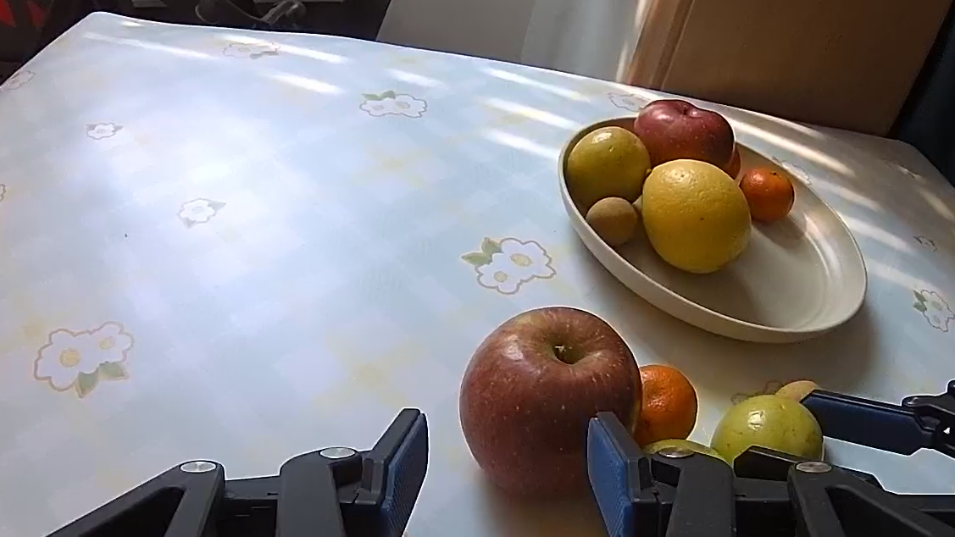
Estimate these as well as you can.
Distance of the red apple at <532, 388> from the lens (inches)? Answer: About 8 inches
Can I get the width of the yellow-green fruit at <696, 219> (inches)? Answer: About 2 inches
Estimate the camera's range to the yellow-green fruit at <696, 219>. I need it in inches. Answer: About 12 inches
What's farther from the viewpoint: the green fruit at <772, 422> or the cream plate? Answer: The cream plate
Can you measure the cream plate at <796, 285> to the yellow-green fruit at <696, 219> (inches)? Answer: About 4 inches
